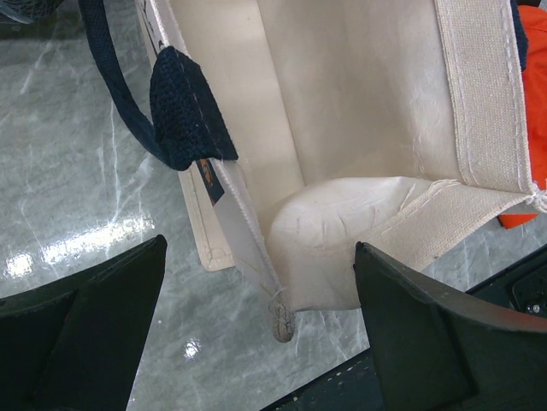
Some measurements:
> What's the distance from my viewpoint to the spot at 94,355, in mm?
93
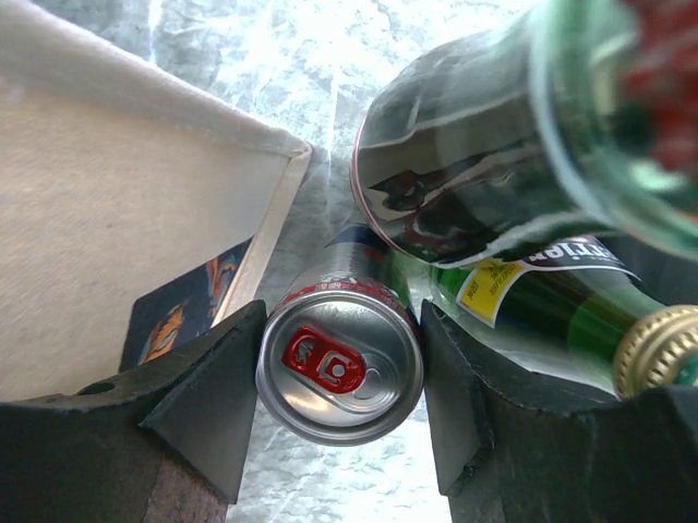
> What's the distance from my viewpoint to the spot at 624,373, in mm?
89
